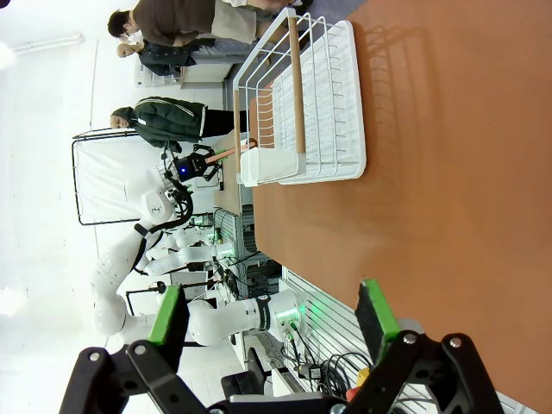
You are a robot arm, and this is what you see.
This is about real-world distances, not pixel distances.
As the crow flies, point x=476, y=216 to point x=540, y=195 is 4 in.
Looking at point x=97, y=174 and point x=499, y=92, the camera sits closer to point x=499, y=92.
Point x=308, y=387 and point x=12, y=160 are 145 in apart.
